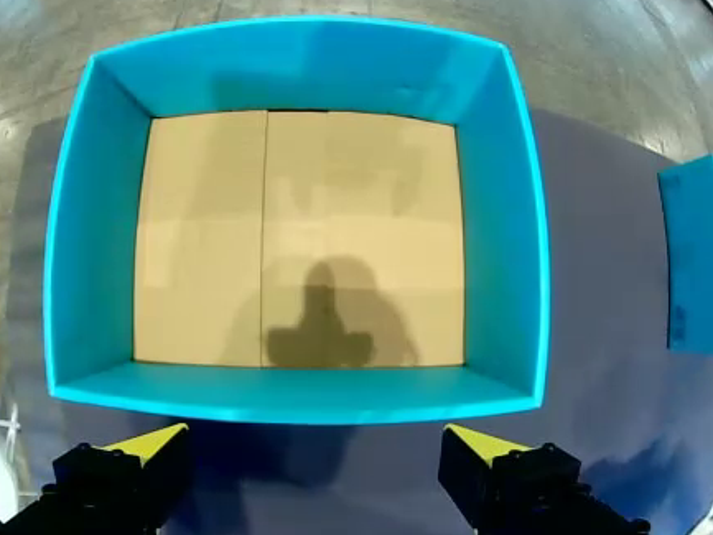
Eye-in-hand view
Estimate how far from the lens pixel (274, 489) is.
approximately 316 mm
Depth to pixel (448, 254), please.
approximately 360 mm
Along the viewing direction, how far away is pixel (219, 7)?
approximately 1120 mm
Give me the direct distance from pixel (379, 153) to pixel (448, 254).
approximately 129 mm
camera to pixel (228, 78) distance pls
approximately 287 mm
